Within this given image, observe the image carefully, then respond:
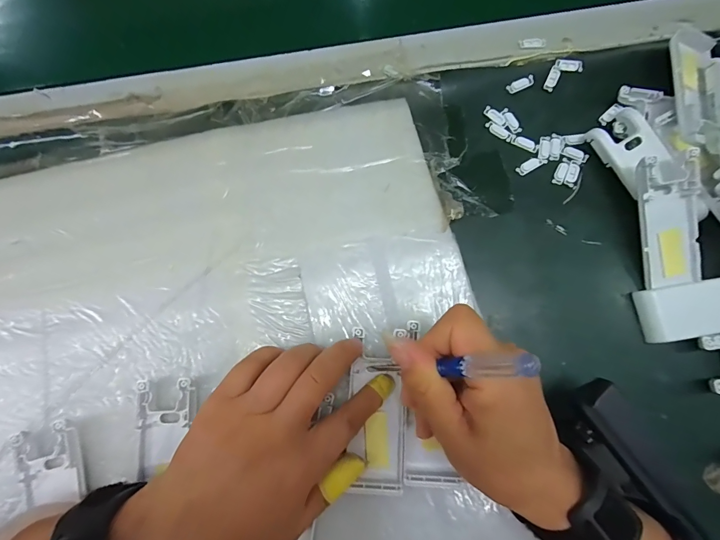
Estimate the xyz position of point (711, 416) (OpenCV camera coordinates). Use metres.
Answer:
(0.249, 0.103, 0.252)

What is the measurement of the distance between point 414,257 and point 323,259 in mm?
69

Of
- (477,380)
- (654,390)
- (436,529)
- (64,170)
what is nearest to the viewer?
(477,380)

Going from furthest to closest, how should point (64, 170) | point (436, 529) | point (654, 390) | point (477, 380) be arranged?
point (64, 170) > point (654, 390) > point (436, 529) > point (477, 380)

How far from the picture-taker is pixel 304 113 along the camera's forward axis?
294mm

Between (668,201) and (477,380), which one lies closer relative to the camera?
(477,380)

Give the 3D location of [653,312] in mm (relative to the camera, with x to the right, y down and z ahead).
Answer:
(216, 32, 263)

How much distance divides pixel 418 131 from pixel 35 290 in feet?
1.065

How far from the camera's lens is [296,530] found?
0.206m

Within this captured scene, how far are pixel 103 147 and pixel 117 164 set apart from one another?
0.97 inches

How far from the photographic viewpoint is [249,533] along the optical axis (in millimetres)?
188

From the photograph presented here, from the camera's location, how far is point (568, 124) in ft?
0.985

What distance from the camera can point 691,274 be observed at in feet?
0.877

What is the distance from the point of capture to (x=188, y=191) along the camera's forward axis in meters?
0.273

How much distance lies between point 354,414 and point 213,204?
0.603 ft

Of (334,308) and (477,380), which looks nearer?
(477,380)

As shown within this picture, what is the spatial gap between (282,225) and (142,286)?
11.5 centimetres

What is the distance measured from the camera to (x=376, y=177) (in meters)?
0.281

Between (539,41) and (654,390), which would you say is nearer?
(654,390)

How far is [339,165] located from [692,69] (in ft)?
0.959

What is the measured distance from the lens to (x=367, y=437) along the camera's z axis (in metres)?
0.244

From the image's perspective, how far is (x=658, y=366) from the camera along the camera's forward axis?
0.263m

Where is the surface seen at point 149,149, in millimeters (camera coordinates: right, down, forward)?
(-168, -96, 284)
